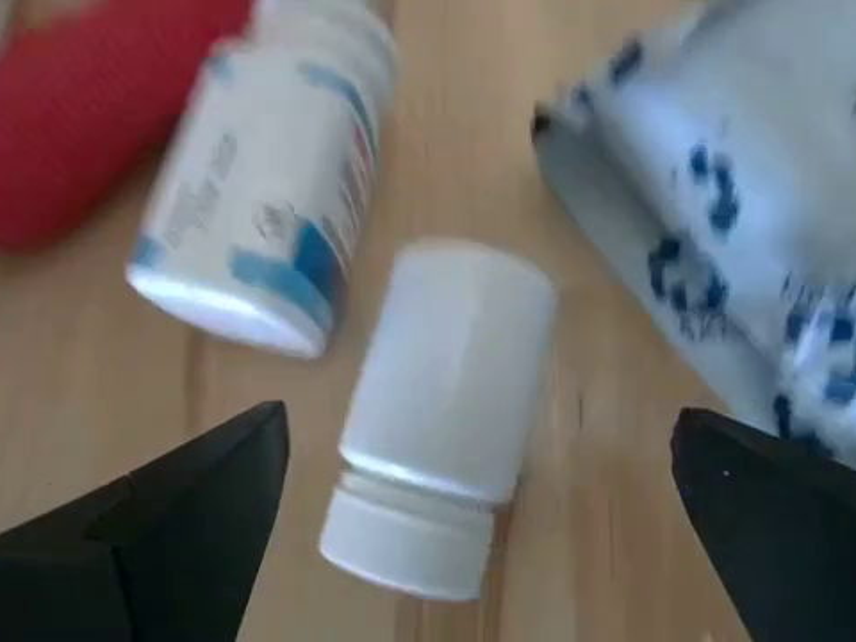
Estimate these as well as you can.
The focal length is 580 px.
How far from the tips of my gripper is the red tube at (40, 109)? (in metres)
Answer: The gap is 0.145 metres.
